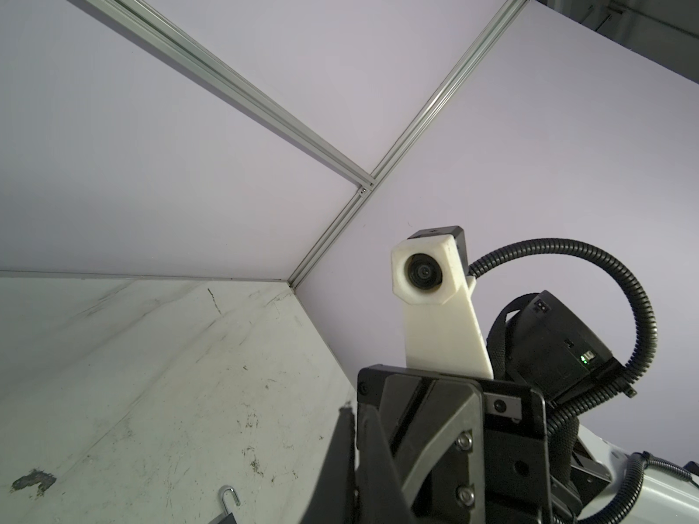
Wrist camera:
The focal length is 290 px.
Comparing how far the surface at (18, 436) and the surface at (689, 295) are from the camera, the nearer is the surface at (18, 436).
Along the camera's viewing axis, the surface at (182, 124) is 456 millimetres out.
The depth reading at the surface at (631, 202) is 574 millimetres.
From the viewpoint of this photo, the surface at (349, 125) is 648 millimetres away.
